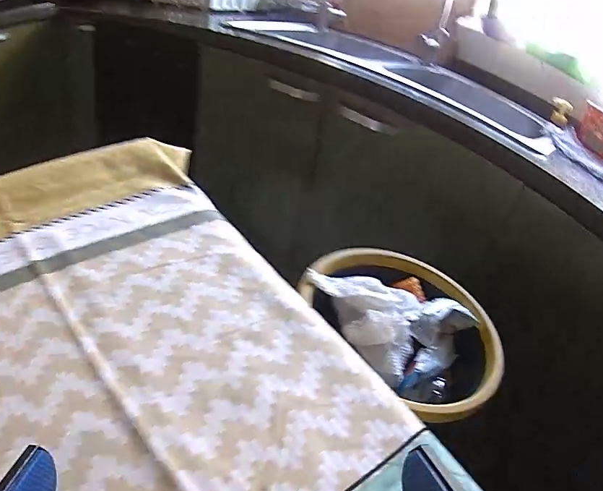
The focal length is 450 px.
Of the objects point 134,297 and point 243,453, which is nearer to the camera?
point 243,453

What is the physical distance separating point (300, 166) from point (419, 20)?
0.587 meters

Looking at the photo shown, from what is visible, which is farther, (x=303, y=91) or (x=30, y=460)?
(x=303, y=91)

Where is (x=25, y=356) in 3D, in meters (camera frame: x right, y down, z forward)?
(-0.191, 0.072, 0.259)

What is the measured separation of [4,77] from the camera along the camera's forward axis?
4.536 feet

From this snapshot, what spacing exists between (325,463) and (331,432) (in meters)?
0.024

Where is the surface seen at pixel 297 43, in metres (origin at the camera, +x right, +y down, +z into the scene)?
(0.006, -0.470, 0.956)

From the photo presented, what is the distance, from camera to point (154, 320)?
0.315m

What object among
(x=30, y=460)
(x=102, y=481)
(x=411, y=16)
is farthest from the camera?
(x=411, y=16)

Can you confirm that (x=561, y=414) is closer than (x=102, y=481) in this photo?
No

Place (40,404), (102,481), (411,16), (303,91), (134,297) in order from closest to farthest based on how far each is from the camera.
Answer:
(102,481) → (40,404) → (134,297) → (303,91) → (411,16)

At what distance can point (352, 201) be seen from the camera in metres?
0.898

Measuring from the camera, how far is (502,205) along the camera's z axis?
0.684 metres

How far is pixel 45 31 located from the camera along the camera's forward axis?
1422 mm

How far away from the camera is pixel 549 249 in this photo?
25.48 inches

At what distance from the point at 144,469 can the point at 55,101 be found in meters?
1.851

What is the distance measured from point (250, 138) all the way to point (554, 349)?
0.789 m

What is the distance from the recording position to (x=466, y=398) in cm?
41.5

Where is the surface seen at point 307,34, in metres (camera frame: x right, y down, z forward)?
(0.037, -0.611, 1.185)

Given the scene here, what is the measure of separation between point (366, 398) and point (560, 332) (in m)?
0.547

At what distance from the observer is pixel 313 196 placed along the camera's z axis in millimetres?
967

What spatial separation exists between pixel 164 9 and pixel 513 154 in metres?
1.189

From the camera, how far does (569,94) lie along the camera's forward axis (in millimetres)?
955
